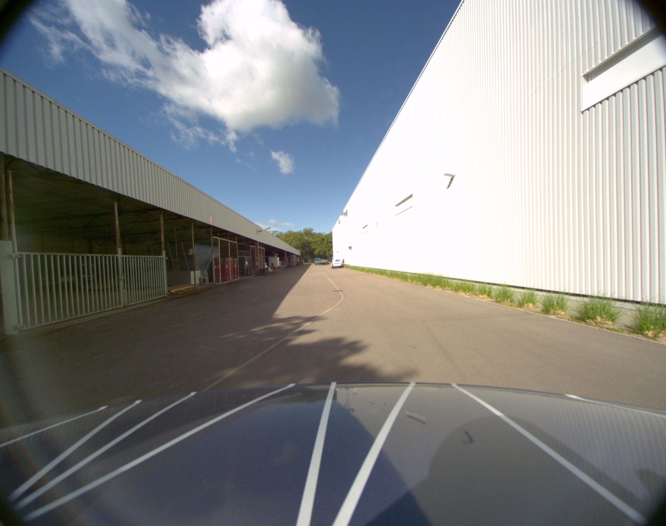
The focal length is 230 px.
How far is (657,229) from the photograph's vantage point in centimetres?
546

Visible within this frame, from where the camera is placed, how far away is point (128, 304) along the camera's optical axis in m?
8.22

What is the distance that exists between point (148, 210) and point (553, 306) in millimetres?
19792

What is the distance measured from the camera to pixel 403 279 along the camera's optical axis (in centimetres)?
1479

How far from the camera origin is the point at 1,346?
16.1ft

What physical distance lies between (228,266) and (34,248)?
13972 mm

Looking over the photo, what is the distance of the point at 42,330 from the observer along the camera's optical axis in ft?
19.8

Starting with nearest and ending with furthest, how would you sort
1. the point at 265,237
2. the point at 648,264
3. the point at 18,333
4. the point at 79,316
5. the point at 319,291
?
the point at 18,333 < the point at 648,264 < the point at 79,316 < the point at 319,291 < the point at 265,237

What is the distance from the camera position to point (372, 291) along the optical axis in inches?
487

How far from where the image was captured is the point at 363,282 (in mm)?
16818

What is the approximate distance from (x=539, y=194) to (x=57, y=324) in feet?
49.2

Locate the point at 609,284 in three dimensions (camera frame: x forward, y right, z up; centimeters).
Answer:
(641, 753, -52)

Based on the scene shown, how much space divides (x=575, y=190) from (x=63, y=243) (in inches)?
1263

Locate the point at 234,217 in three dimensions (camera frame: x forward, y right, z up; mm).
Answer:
(18583, -7929, 3821)

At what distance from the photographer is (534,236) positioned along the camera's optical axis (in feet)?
27.8

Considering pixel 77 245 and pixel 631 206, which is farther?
pixel 77 245

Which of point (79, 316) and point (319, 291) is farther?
point (319, 291)

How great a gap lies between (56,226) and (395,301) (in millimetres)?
23005

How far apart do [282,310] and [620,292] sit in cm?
965

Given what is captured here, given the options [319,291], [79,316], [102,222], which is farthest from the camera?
[102,222]

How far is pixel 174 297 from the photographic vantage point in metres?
11.1

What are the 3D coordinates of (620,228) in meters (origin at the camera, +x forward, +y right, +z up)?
(6.09, 7.46, 0.96)
